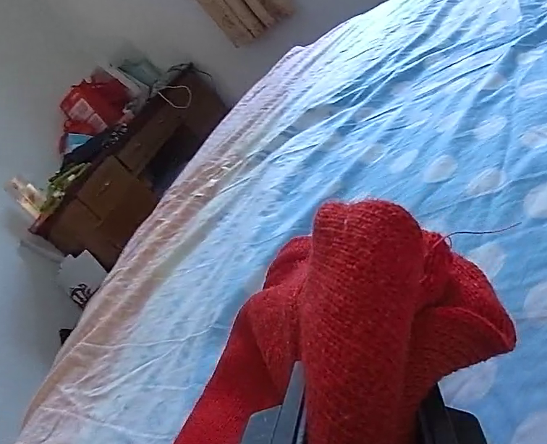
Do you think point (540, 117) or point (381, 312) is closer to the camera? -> point (381, 312)
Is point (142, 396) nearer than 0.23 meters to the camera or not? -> no
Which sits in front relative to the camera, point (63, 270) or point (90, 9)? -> point (63, 270)
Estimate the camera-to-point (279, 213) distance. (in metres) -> 0.489
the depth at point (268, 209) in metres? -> 0.522
